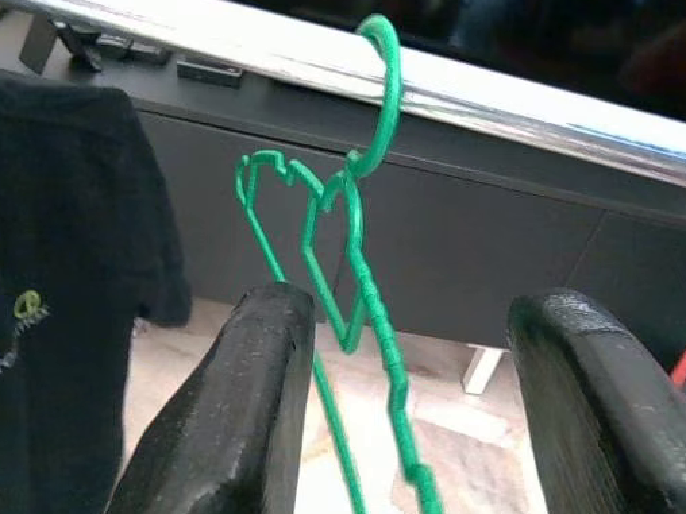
The distance between the camera and the surface at x=87, y=55 comes out to 798 mm.
The depth of the surface at x=280, y=118 is 787 mm.
The depth of the surface at x=151, y=76 exceeds that of the surface at x=257, y=350 by 745 mm.
Of the surface at x=638, y=242 and the surface at x=650, y=158, the shallower in depth is the surface at x=650, y=158.
From the viewpoint of this photo, the surface at x=593, y=128 is 187 mm away.
